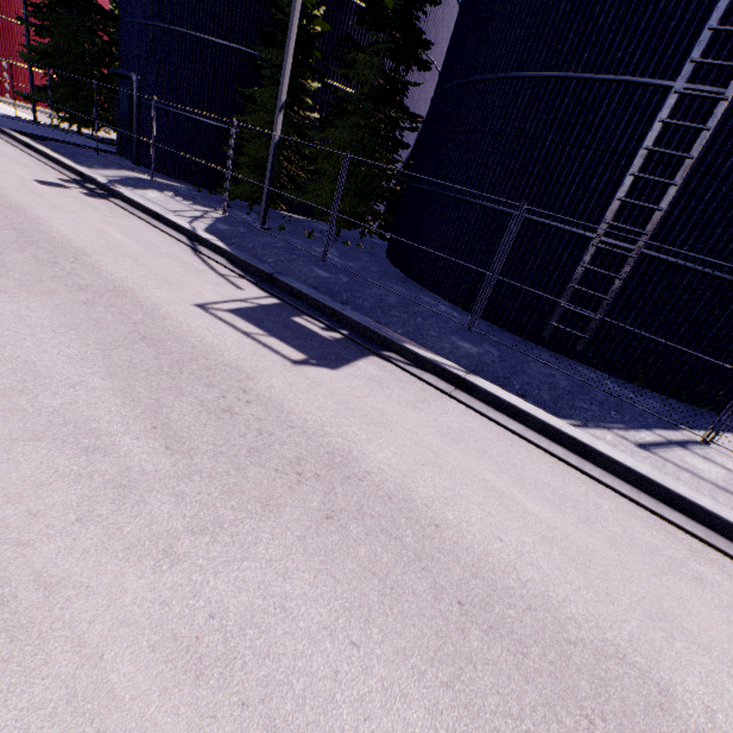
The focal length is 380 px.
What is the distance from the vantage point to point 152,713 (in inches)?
77.2

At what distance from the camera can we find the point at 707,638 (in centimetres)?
345

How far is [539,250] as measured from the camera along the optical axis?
397 inches

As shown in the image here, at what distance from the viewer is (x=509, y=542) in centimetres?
380

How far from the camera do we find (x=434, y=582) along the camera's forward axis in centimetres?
315

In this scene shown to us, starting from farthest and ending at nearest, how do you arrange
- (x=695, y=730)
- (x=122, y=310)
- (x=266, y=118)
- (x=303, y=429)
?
(x=266, y=118)
(x=122, y=310)
(x=303, y=429)
(x=695, y=730)

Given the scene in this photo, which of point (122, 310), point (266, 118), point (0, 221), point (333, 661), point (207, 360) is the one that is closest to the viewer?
point (333, 661)

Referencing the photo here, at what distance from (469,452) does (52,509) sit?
4.34 m

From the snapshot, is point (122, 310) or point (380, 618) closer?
point (380, 618)

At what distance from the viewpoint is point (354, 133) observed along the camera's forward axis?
15.0 meters

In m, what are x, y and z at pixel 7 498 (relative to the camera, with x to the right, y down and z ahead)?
(-2.63, 0.97, 2.74)

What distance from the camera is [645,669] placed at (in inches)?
118

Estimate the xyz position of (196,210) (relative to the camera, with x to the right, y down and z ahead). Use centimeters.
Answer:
(-631, -576, 1415)

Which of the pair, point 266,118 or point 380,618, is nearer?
point 380,618

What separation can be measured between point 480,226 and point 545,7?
510 cm

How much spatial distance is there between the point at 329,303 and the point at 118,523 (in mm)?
5865

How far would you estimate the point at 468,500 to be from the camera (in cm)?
418

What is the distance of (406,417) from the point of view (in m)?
5.37

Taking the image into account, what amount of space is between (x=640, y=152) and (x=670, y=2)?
2.79 m

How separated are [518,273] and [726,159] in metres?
4.46

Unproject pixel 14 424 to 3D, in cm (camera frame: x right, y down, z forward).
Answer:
(-312, 52, 334)

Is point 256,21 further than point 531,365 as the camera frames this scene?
Yes

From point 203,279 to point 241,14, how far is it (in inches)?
616
